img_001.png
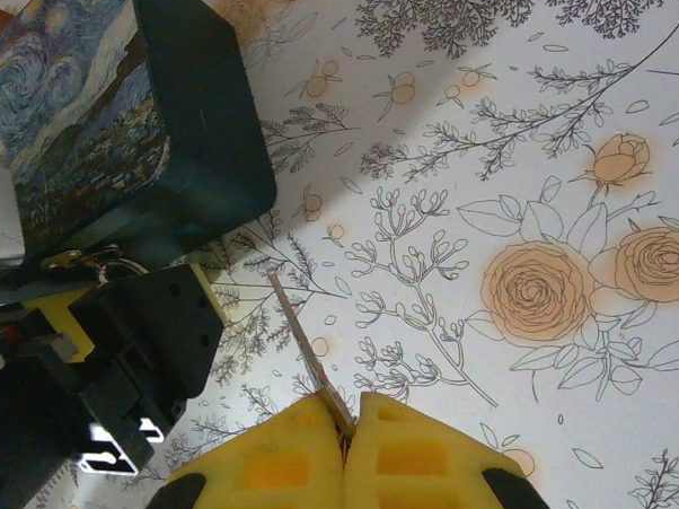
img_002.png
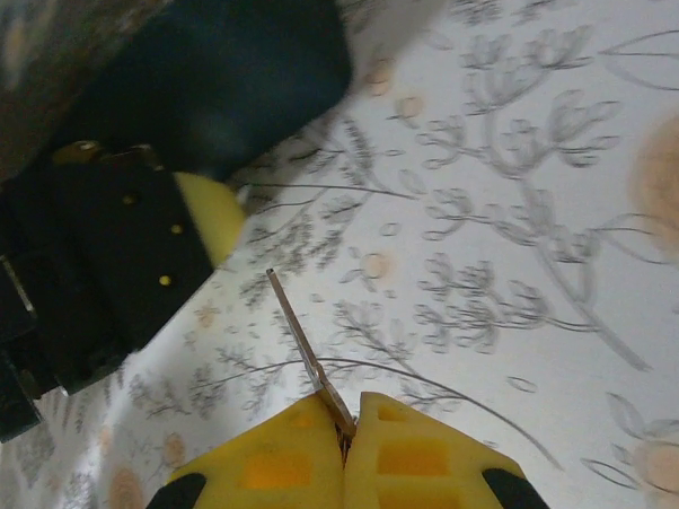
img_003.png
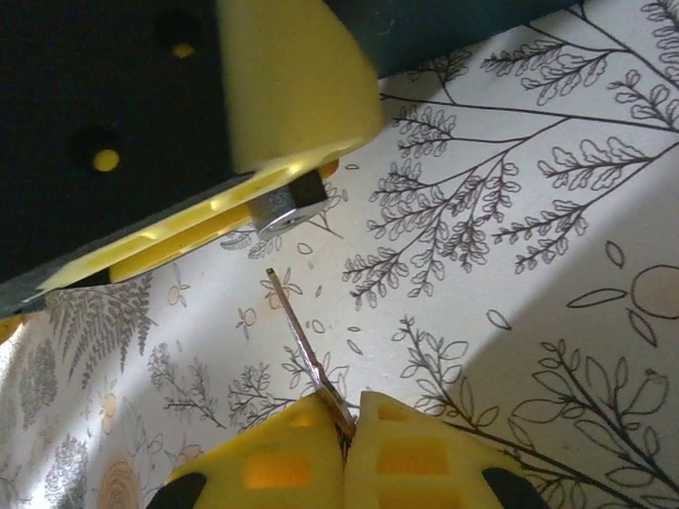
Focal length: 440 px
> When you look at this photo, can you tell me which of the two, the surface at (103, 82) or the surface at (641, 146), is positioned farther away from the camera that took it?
The surface at (641, 146)
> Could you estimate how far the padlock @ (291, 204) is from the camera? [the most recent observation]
Approx. 7.7 cm
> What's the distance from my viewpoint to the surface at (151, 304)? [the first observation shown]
Approx. 17.7 cm
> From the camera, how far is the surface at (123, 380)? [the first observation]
Approx. 16.1 cm
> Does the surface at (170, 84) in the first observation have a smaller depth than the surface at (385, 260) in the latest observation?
No
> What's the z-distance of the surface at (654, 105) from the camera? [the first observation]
Approx. 15.7 cm
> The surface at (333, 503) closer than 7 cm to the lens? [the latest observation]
Yes
